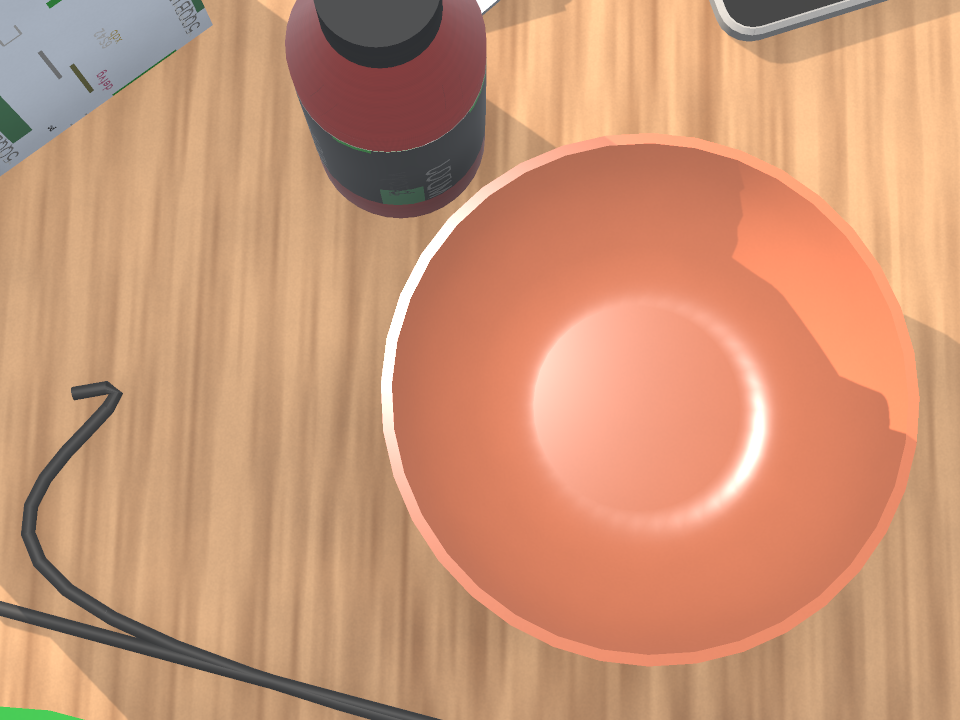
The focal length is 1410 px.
**Question:** What's the distance to the bowl at column 650, row 399 from the camera position in inches?
**Answer:** 16.3

**Question:** What's the distance to the point at column 9, row 119 from the camera position in inches?
**Answer:** 15.9

**Question:** What's the distance to the point at column 399, row 306 from the camera position in inches?
**Answer:** 15.2

**Question:** What's the distance to the point at column 614, row 595 from the camera position in inches?
**Answer:** 15.5

